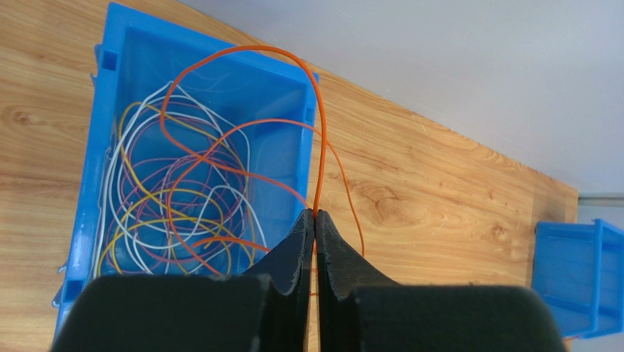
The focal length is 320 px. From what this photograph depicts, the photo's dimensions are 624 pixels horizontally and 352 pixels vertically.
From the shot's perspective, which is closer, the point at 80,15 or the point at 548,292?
the point at 80,15

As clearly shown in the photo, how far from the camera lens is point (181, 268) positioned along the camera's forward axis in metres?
0.303

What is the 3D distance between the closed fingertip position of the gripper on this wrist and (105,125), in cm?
14.1

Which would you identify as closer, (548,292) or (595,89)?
(595,89)

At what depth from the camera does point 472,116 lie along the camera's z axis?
0.472 m

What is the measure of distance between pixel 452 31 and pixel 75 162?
35.7 centimetres

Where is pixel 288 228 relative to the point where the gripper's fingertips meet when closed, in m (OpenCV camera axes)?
(-0.022, 0.022, 0.107)

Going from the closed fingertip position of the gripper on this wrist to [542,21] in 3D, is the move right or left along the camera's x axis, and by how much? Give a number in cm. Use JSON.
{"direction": "right", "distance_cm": 19.1}

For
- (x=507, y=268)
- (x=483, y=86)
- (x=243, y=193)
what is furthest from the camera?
(x=507, y=268)

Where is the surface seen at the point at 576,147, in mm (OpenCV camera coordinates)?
(435, -54, 525)

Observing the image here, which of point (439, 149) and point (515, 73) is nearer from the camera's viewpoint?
point (515, 73)

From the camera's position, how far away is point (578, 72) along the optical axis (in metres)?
0.326

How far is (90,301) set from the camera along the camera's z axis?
0.032m

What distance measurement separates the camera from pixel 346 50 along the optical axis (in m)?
0.357

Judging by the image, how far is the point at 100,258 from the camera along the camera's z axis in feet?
0.830

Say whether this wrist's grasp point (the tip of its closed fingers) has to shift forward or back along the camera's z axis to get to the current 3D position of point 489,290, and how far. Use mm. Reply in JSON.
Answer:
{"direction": "back", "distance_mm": 117}

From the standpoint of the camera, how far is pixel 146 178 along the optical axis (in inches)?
11.31

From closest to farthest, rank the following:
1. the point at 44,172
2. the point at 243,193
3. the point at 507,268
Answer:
the point at 44,172 → the point at 243,193 → the point at 507,268

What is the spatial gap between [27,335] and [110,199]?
121 mm

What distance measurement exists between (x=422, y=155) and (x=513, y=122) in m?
0.140

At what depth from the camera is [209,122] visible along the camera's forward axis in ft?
1.064

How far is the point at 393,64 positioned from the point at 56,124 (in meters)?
0.337

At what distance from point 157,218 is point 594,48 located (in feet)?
1.416

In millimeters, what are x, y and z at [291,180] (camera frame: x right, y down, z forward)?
(-21, 2, 263)

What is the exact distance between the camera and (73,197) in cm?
26.6

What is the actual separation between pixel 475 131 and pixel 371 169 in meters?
0.221

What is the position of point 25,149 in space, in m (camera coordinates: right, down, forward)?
(-0.234, -0.024, 0.251)
